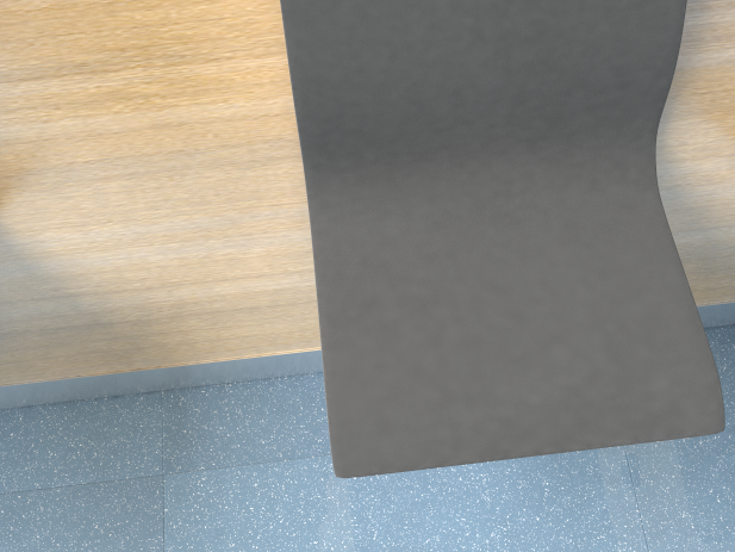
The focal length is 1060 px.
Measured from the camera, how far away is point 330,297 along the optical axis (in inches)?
55.5

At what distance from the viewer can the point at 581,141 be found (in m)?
1.44

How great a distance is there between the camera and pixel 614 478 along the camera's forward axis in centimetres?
169

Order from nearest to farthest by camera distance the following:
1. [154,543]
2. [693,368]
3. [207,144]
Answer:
[693,368]
[207,144]
[154,543]

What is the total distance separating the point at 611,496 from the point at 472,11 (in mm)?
831

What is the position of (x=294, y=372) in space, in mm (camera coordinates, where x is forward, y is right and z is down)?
(1775, -121, 160)

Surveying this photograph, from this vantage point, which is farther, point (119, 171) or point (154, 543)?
point (154, 543)

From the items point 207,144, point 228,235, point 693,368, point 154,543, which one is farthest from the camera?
point 154,543

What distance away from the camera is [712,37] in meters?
1.39

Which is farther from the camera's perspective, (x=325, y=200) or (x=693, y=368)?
(x=325, y=200)

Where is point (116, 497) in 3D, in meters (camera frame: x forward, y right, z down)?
(1.70, -0.40, 0.35)

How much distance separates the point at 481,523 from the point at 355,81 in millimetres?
749

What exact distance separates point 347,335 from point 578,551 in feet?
1.83

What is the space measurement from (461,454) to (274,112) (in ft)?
1.67

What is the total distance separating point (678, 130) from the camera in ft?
4.90

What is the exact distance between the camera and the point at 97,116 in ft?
4.55

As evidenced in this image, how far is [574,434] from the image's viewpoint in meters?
1.32

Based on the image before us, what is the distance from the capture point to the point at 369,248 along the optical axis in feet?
4.75

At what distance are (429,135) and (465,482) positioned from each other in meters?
0.60

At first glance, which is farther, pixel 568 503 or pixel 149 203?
pixel 568 503

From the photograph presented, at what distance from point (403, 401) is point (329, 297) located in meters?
0.18

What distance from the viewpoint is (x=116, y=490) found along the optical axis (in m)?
1.71

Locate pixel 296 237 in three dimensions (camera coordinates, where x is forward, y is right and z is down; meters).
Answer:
(1.57, -0.11, -0.06)
